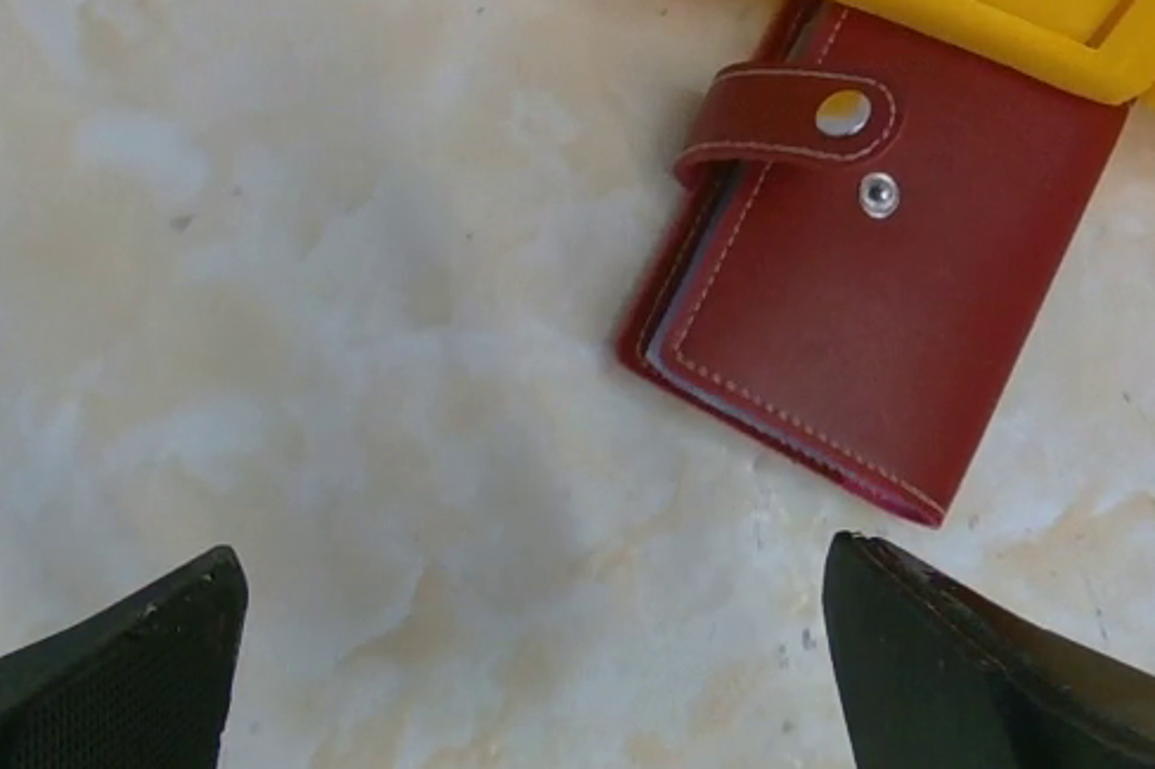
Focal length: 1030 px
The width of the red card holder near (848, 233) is 81 mm.
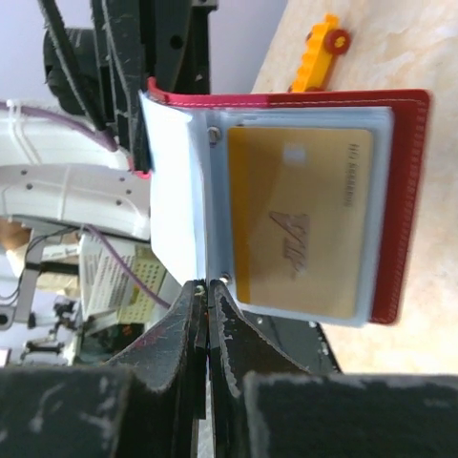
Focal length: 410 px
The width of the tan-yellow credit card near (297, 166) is 53 mm.
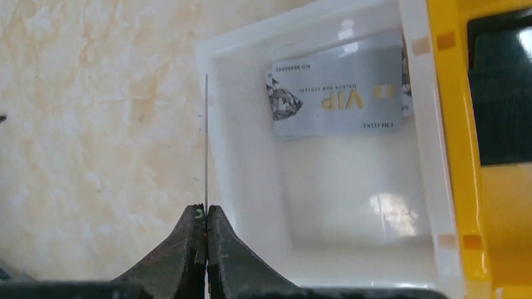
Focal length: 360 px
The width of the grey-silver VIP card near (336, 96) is 53 mm.
